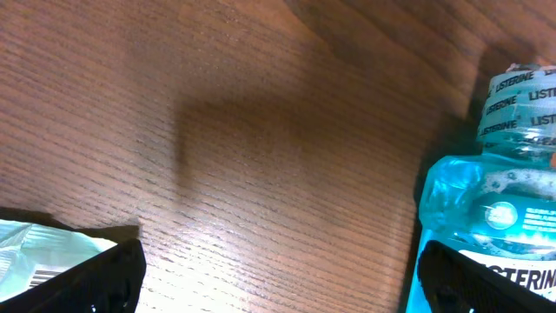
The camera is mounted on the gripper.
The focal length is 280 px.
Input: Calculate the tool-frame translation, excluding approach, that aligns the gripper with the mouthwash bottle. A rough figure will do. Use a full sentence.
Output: The gripper is lined up with the mouthwash bottle once it moves 87 mm right and 2 mm up.
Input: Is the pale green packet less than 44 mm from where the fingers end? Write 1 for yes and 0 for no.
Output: 0
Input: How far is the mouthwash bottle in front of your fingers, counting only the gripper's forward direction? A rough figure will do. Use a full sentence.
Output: Counting only the direction the gripper points, the mouthwash bottle is ahead of the jaw tips by 25 mm.
